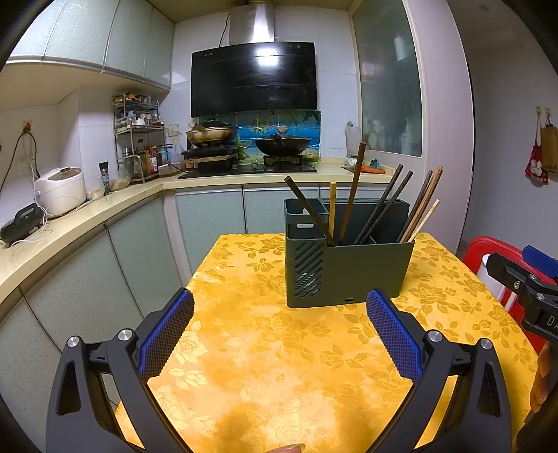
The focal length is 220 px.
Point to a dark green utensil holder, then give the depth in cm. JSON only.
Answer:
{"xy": [349, 268], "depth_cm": 30.5}

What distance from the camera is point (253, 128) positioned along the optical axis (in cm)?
137.9

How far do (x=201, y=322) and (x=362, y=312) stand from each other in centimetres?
25.9

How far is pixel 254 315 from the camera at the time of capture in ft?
1.060

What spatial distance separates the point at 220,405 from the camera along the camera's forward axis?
17.6 centimetres

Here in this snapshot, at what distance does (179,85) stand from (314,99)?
1009mm

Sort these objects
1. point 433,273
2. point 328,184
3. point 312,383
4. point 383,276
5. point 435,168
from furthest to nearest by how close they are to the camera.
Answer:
point 328,184, point 435,168, point 433,273, point 383,276, point 312,383

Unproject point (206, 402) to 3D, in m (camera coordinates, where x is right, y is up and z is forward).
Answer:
(-0.082, -0.197, 0.177)

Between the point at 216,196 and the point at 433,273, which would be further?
the point at 216,196

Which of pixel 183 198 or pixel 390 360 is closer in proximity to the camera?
pixel 390 360

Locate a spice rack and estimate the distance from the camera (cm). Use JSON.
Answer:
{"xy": [139, 139], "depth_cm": 106.8}

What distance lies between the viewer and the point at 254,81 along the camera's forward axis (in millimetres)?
1130

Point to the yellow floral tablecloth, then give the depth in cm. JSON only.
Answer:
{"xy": [262, 348], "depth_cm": 26.0}

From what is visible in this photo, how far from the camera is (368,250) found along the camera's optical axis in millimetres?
292

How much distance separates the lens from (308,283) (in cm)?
31.5

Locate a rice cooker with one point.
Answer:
[61, 190]

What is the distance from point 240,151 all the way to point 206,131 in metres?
0.428

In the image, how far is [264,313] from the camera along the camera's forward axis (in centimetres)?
32.7

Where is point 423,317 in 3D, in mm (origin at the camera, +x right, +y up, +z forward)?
(241, -144, 277)

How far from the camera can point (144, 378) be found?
5.2cm

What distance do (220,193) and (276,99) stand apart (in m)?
0.735
